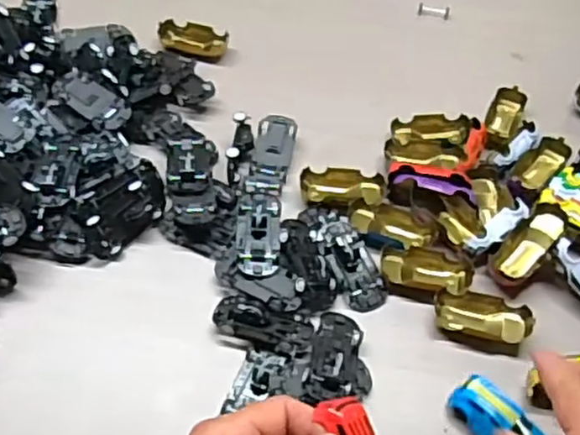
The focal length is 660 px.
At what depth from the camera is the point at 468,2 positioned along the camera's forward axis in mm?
669

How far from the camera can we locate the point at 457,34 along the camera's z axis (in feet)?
2.077

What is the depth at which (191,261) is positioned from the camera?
46.3cm

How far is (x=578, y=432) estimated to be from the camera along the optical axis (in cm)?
29.1

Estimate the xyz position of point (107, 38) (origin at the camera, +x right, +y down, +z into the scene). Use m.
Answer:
(-0.157, -0.155, 0.575)

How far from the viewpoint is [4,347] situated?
0.423 m

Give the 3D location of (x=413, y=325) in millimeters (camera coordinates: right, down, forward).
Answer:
(83, 73, 440)

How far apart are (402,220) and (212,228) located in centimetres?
13.9

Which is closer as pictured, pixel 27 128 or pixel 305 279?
pixel 305 279

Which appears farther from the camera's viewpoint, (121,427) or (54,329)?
(54,329)

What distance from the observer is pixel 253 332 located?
418 mm

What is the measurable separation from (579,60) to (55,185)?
0.484m

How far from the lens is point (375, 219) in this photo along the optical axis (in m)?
0.488

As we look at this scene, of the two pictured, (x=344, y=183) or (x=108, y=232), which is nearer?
(x=108, y=232)

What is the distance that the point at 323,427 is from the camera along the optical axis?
0.327 m

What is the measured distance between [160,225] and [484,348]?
0.790 ft

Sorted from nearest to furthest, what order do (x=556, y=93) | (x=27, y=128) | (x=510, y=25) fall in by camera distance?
(x=27, y=128)
(x=556, y=93)
(x=510, y=25)

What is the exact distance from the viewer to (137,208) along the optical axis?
462 mm

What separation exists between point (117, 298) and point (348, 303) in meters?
0.156

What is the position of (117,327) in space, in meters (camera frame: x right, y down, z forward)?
(-0.112, 0.071, 0.434)

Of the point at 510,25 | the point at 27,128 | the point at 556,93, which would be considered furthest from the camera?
the point at 510,25

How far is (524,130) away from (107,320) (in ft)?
1.145

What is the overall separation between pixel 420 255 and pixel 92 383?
23.3 cm
